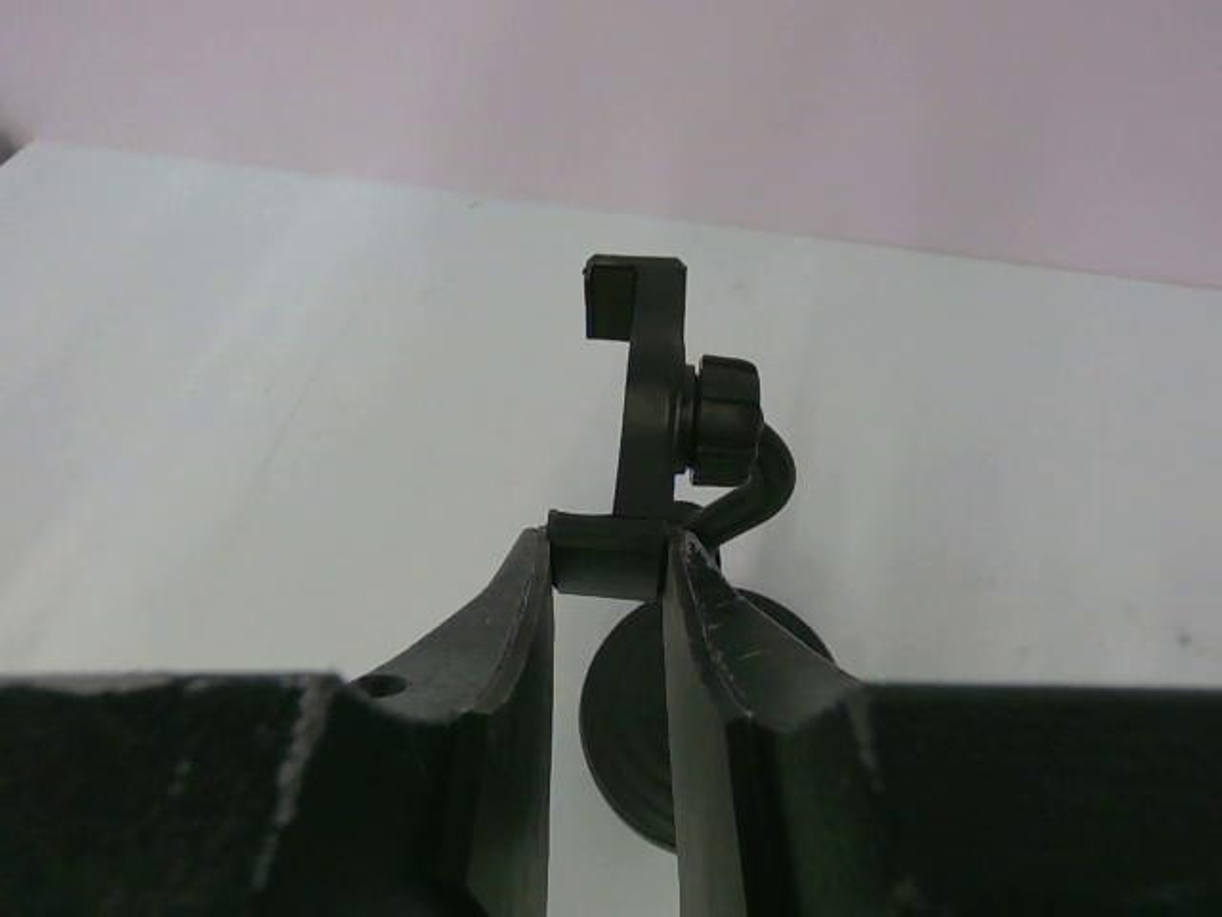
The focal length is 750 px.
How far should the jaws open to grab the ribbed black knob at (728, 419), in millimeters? 15
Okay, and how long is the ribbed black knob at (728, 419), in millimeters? 27
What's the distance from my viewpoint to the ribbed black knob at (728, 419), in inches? 6
